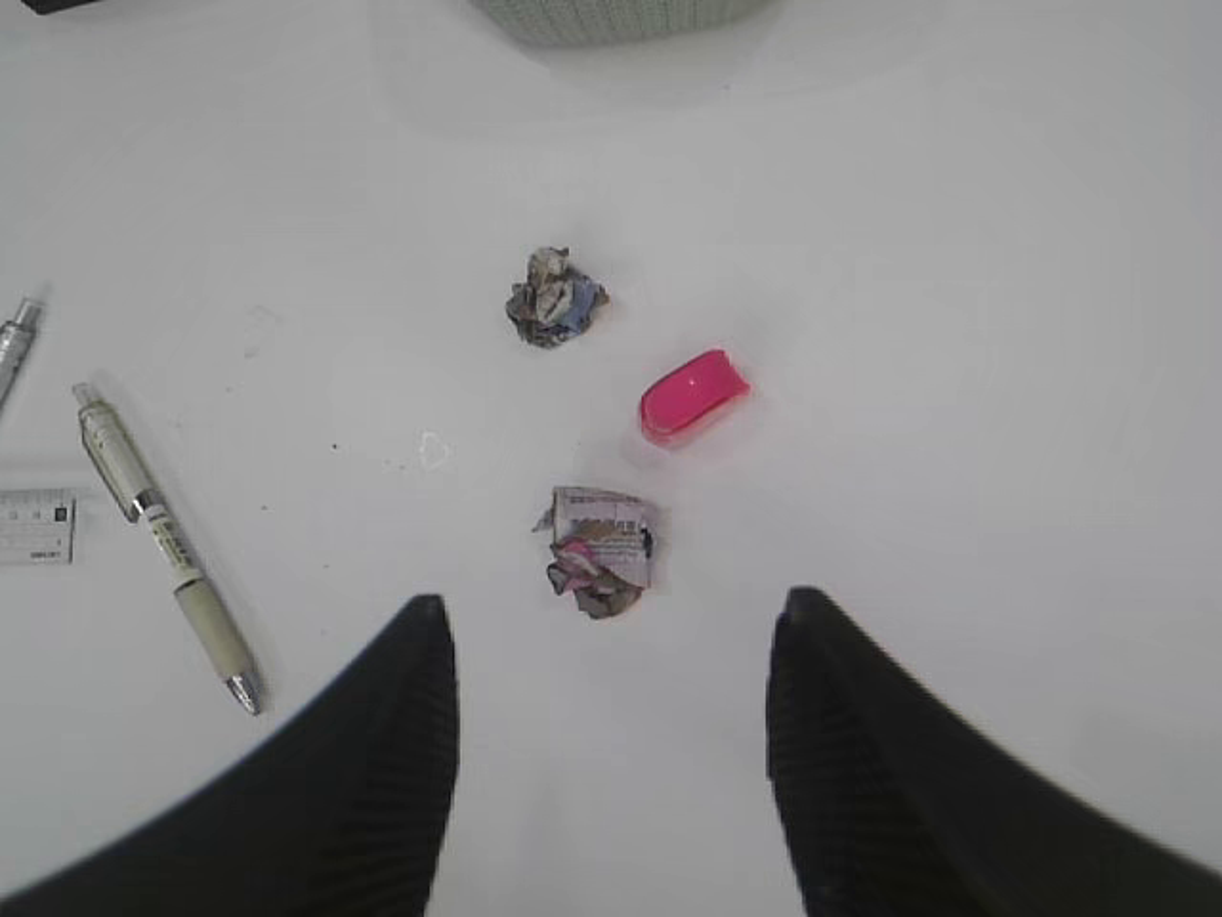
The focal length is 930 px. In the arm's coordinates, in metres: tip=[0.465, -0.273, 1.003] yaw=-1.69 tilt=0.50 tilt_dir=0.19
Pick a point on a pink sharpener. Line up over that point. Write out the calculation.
Pink sharpener: at (692, 394)
Going straight down, the gripper lands at: (692, 522)
Error right in the picture ≈ 0.002 m
Error up in the picture ≈ 0.045 m
Picture right, in the arm's axes = (cos(yaw), sin(yaw)) = (cos(-1.69), sin(-1.69)) = (-0.119, -0.993)
Picture up, in the arm's axes = (-sin(yaw), cos(yaw)) = (0.993, -0.119)
Move = error right × picture right + error up × picture up = 0.002 × (-0.119, -0.993) + 0.045 × (0.993, -0.119) = (0.044, -0.007) m
Goal = tip + move = (0.465, -0.273) + (0.044, -0.007) = (0.509, -0.280) m
Distance to move = √(0.044² + (-0.007)²) = 0.045 m
Lined up already (within 0.02 m)? 0.045 ≥ 0.02, so no
